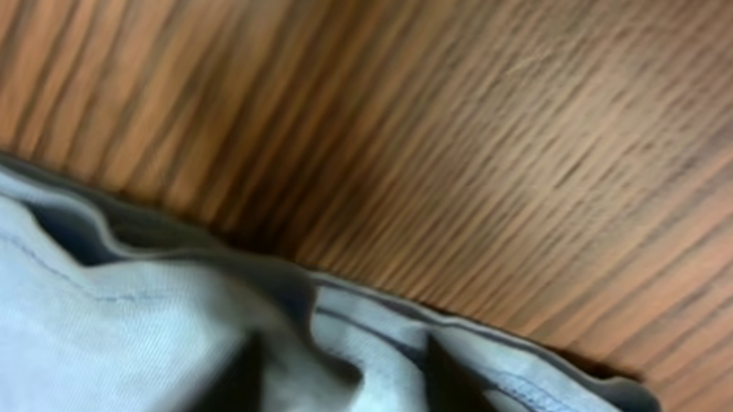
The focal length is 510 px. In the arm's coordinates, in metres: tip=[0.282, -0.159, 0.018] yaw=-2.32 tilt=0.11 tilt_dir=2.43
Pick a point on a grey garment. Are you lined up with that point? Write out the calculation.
Grey garment: at (54, 310)
Where the gripper would land: (341, 263)
Error right in the image: about -0.064 m
Error up in the image: about -0.008 m
Image right, in the arm's axes = (cos(yaw), sin(yaw)) = (cos(-2.32), sin(-2.32)) = (-0.681, -0.732)
Image up, in the arm's axes = (-sin(yaw), cos(yaw)) = (0.732, -0.681)
Move = error right * image right + error up * image up = -0.064 * (-0.681, -0.732) + (-0.008) * (0.732, -0.681) = (0.038, 0.052) m
Goal = tip + move = (0.282, -0.159) + (0.038, 0.052) = (0.320, -0.107) m
Distance to move = sqrt(0.038^2 + 0.052^2) = 0.064 m
Lined up (within 0.02 m)? 0.064 >= 0.02, so no
